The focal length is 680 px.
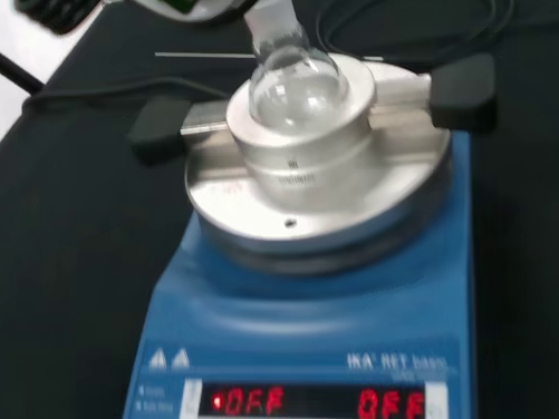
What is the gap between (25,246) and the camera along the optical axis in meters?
0.520

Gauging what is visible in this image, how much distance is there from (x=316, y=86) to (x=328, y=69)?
0.50 inches

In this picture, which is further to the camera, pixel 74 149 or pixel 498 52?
pixel 74 149

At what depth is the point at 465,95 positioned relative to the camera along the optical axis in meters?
0.307

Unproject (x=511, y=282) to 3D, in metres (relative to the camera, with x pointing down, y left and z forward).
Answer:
(0.040, -0.127, 0.375)

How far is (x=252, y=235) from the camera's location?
1.064 feet

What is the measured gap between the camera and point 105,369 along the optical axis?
41.3 centimetres

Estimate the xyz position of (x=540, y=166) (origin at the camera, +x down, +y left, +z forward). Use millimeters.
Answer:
(-27, -165, 430)

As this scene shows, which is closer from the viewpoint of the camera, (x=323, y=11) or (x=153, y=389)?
(x=153, y=389)

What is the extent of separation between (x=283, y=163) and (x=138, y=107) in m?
0.327

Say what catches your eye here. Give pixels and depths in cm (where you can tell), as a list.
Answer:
- small clear round-bottom flask (292, 88)
- red lit display (318, 402): 30.2 cm

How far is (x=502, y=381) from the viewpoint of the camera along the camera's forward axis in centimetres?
33.7

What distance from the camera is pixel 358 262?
330 millimetres

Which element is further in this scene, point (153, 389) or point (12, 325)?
point (12, 325)

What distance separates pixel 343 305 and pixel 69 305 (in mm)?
219

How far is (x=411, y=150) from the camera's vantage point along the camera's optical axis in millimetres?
330

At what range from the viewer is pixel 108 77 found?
0.674 meters

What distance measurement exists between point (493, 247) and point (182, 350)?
7.35 inches
